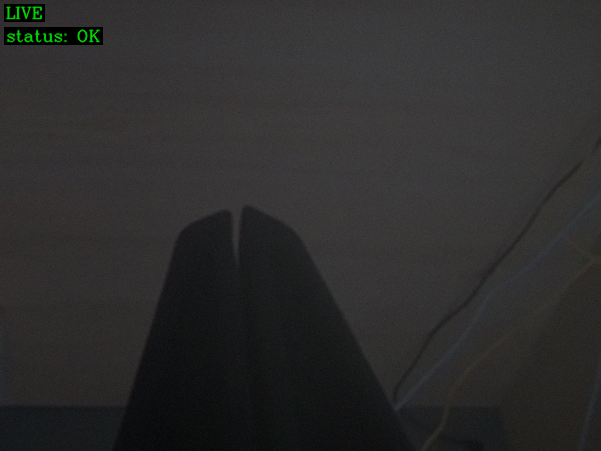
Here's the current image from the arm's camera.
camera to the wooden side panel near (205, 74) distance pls Approx. 33.6 in
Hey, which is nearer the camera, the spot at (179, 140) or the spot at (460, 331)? The spot at (179, 140)
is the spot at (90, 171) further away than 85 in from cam No
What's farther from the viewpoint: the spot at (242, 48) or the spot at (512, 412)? The spot at (512, 412)
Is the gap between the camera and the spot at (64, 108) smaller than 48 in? Yes
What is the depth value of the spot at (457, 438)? Approx. 49.0 in
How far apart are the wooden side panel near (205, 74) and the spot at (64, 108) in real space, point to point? Approx. 5.6 in
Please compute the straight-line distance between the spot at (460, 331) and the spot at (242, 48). Approx. 20.8 in
